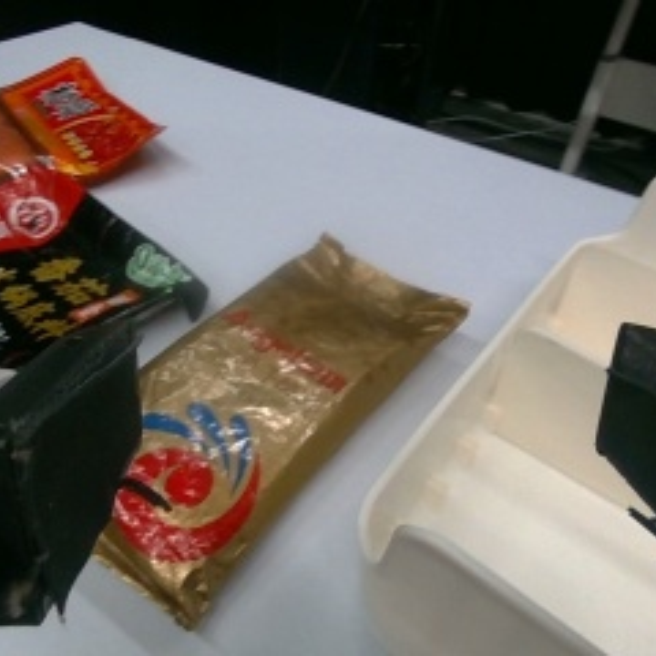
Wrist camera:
> Give your best guess for how wide the crinkled gold-brown packet is.
The span of the crinkled gold-brown packet from edge to edge is 3.2 inches.
